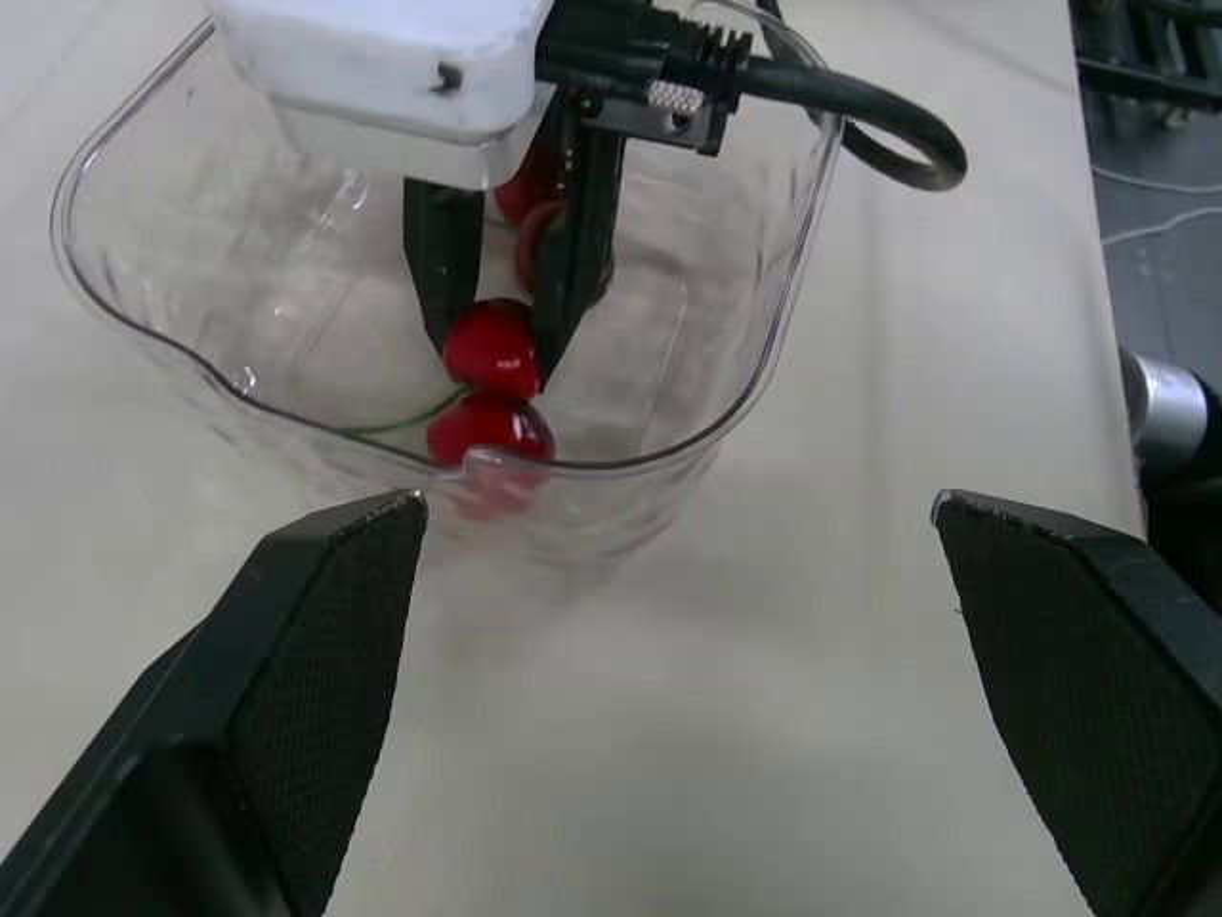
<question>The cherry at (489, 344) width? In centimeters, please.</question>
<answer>2.6cm</answer>
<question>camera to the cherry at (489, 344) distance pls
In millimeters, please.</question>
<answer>208mm</answer>
